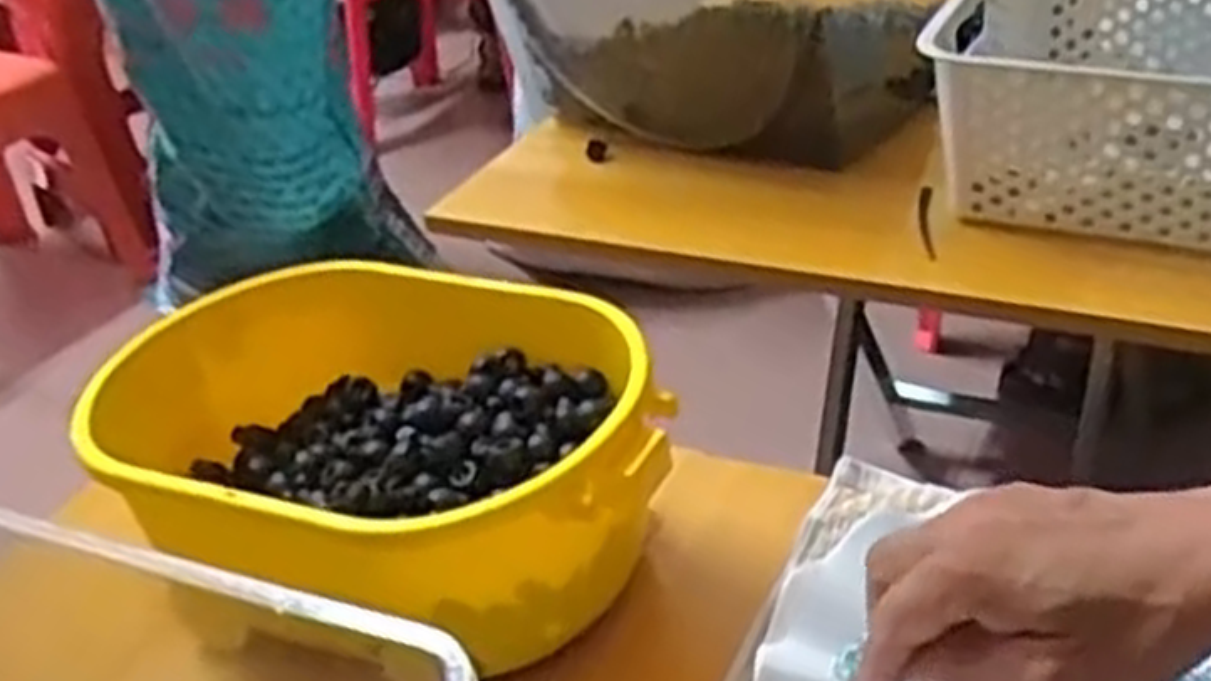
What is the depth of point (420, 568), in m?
0.52
